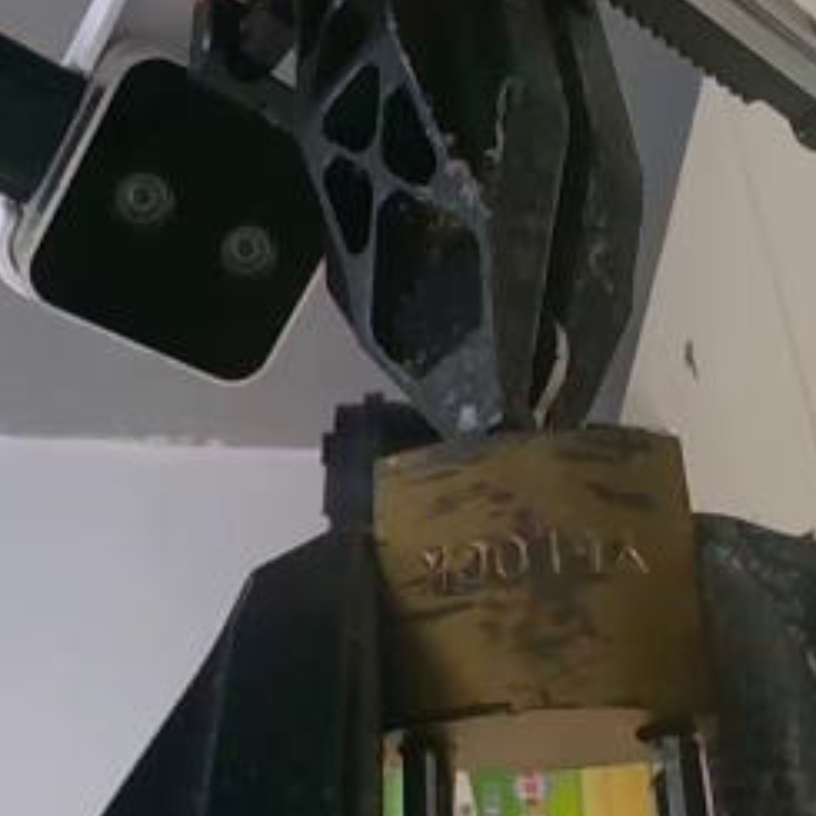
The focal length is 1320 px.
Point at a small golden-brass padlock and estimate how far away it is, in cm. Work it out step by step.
Pixel: (541, 564)
Endpoints: (392, 612), (697, 588)
Size in the image = sqrt((697 - 392)^2 + (612 - 588)^2) = 306 px
Physical size ≈ 2.1 cm
Depth = focal length * physical size / size in the image = 1320 * 2.1 / 306 = 9.1 cm
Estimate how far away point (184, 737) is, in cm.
7.5
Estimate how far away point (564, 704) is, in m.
0.085
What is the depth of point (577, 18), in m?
0.132
